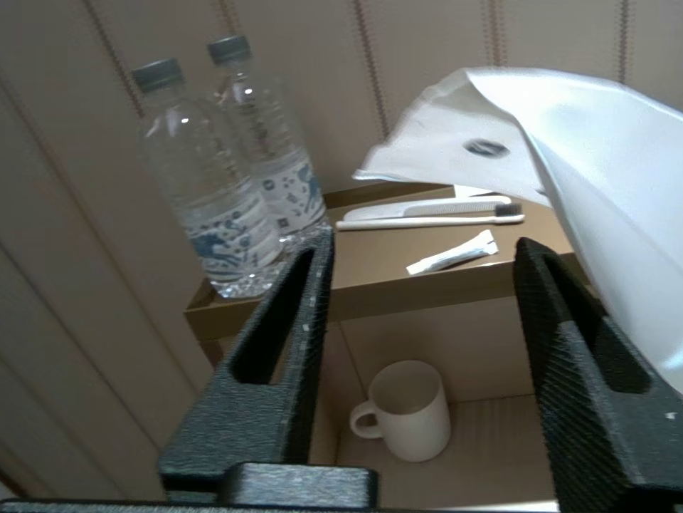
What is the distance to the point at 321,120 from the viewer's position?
49.0 centimetres

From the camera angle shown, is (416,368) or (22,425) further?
(22,425)

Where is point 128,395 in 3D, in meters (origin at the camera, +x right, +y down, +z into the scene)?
(-0.322, 0.214, 0.740)

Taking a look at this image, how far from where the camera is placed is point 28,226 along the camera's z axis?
595 millimetres

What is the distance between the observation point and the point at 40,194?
57.0cm

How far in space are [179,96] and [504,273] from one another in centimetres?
26.5

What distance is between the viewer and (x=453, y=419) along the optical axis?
621mm

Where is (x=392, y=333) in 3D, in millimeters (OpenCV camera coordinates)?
(69, 100, 597)

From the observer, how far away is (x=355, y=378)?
2.098ft

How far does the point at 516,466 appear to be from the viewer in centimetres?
53.8

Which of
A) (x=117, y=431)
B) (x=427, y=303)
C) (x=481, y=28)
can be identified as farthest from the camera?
(x=117, y=431)

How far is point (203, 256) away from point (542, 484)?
450 mm

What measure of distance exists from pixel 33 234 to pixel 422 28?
0.516 m

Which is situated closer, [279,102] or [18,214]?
[279,102]

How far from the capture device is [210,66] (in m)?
0.476

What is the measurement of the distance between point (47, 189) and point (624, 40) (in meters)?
0.638

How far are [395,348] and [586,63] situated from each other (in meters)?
0.396

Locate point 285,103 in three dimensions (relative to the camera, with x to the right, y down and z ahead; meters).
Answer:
(-0.046, -0.131, 0.406)

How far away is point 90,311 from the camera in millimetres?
655

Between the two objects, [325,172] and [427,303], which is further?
[325,172]

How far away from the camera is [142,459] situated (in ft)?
2.707

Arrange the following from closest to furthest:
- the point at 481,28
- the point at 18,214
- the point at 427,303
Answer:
the point at 427,303 < the point at 481,28 < the point at 18,214

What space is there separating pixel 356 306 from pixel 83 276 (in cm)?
43.4
